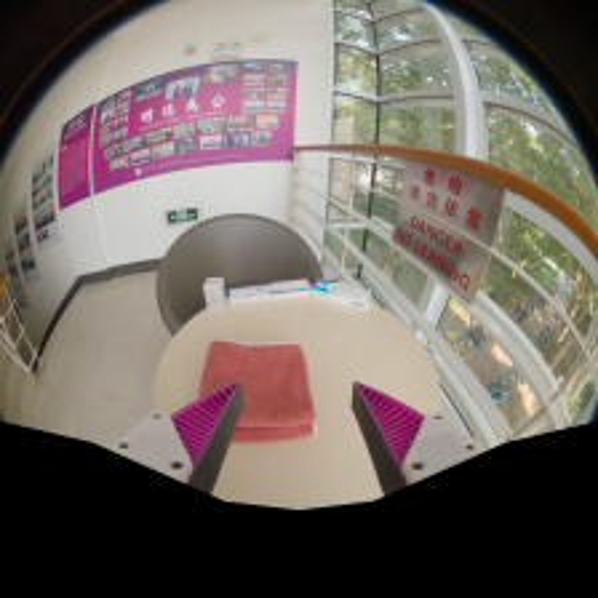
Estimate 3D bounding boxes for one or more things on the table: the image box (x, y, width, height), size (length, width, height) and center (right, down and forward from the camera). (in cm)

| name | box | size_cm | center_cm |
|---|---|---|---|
| red folded towel | [200, 342, 115, 101] | [18.3, 17.9, 4.6] | [-7.3, 15.4, 37.0] |

